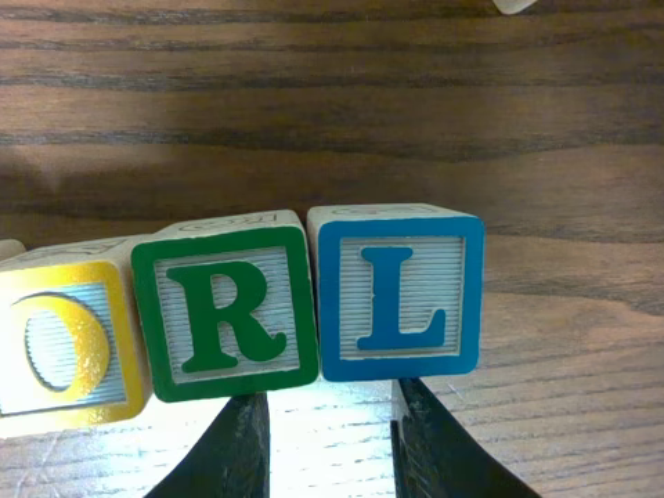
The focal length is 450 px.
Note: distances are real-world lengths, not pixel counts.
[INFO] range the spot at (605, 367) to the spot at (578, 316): 0.017 meters
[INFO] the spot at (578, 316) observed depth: 0.120 meters
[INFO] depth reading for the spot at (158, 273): 0.076 meters
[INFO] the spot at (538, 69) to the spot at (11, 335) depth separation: 0.033 meters
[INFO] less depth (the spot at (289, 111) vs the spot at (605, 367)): the spot at (289, 111)
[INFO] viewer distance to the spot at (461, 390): 0.120 meters
